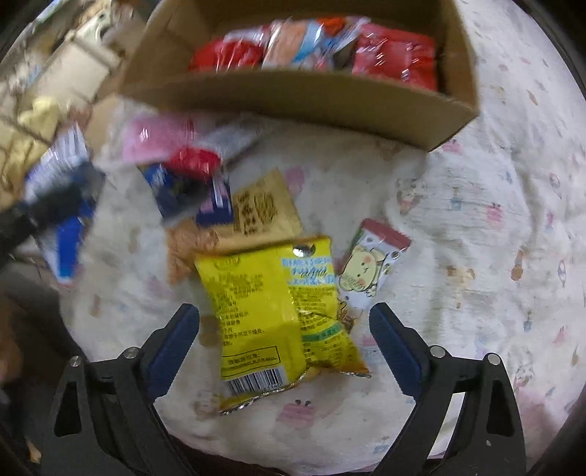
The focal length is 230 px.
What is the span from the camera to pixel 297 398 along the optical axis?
0.412 feet

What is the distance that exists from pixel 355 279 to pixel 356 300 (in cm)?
1.3

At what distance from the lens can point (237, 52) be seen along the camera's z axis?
151 millimetres

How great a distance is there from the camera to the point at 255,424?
0.406ft

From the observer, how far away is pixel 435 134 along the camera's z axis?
11.5 centimetres

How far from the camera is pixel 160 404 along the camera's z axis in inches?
5.70

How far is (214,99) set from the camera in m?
0.148

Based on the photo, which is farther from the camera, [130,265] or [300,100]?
[130,265]

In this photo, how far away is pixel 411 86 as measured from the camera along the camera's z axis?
0.076m

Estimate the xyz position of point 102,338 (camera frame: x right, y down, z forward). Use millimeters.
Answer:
(-206, 107, 178)

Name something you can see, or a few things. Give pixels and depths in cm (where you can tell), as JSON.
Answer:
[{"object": "yellow foil packet", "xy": [271, 315]}, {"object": "bed", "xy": [476, 238], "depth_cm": 12.3}]

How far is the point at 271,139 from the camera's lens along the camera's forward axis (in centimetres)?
17.8

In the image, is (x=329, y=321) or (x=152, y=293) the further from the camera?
(x=152, y=293)

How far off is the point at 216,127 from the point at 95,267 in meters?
0.221

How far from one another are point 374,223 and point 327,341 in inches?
3.37

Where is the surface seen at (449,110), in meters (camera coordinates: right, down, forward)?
(0.087, -0.070, 0.079)

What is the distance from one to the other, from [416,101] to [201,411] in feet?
0.836

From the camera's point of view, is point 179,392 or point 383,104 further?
point 179,392
